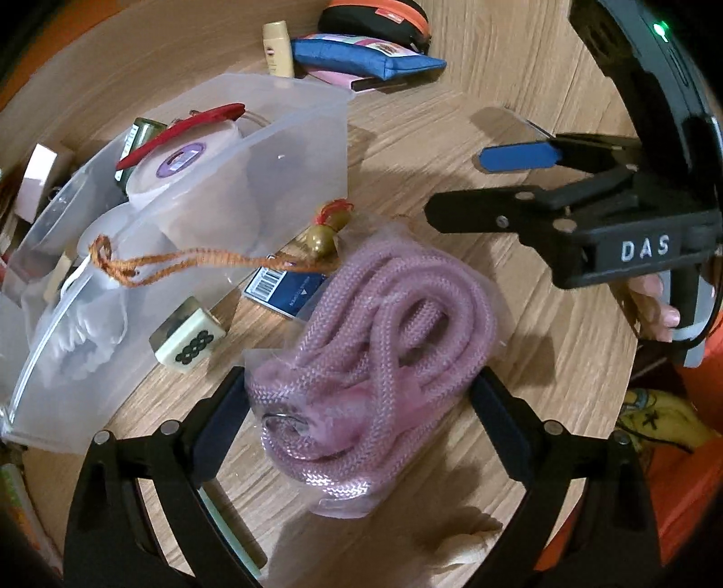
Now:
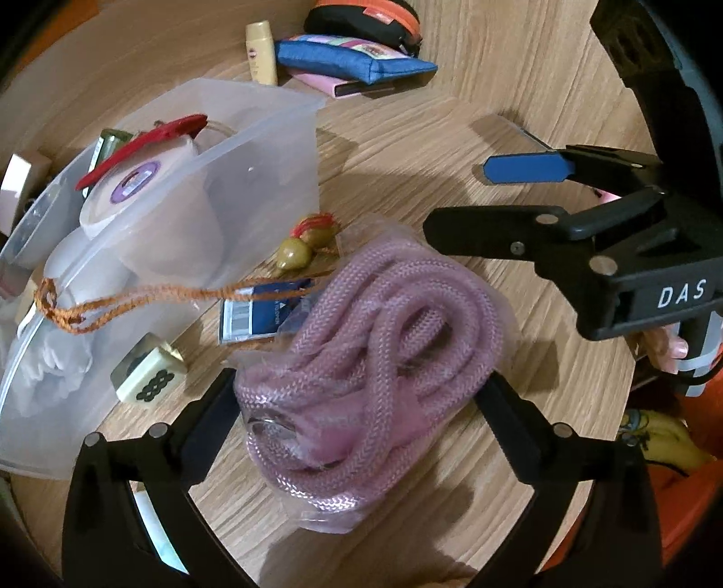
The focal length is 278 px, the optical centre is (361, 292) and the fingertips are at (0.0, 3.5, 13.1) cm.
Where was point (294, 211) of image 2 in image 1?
[324, 193]
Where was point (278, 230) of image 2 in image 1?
[307, 212]
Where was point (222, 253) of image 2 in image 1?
[258, 227]
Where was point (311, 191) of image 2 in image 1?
[340, 175]
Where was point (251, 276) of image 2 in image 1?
[283, 250]
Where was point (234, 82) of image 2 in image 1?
[266, 76]
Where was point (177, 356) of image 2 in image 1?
[216, 320]
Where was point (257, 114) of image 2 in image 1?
[288, 106]
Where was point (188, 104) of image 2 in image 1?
[218, 96]
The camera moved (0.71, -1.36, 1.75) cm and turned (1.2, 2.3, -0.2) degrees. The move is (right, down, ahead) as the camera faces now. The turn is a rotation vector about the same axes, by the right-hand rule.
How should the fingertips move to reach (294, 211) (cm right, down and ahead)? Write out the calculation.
In image 1: (324, 193)
Lens distortion: small
With the camera's turn undone = (324, 193) rotated by (-1.2, -2.3, 0.2) degrees = (313, 199)
Shift in x = 313 - 294 = 19 px
Pixels from centre = 313 - 361 = -48 px
Depth = (focal length * move right - pixels from centre * move ahead) / shift = (278 * 0.71 - (-48) * 1.75) / 19 = (197.38 - (-84)) / 19 = 281.38 / 19 = 14.8 cm
Right of the camera: about -3.7 cm
Down from the camera: about -4.5 cm
Offset = (right, down, depth) - fingertips = (-3.7, -4.5, 14.8) - (0.0, 3.5, 13.1) = (-3.7, -8.0, 1.7) cm
If I closed now, would that point be between the fingertips? no
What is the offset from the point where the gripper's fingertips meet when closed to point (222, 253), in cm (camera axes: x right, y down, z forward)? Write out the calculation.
In image 1: (258, 227)
Lens distortion: too large to triangulate
Depth: about 11.4 cm
Right of the camera: about -6.3 cm
Down from the camera: about -1.8 cm
Offset = (right, down, depth) - fingertips = (-6.3, -1.8, 11.4) - (0.0, 3.5, 13.1) = (-6.3, -5.3, -1.7) cm
If I closed now, would that point be between the fingertips? no
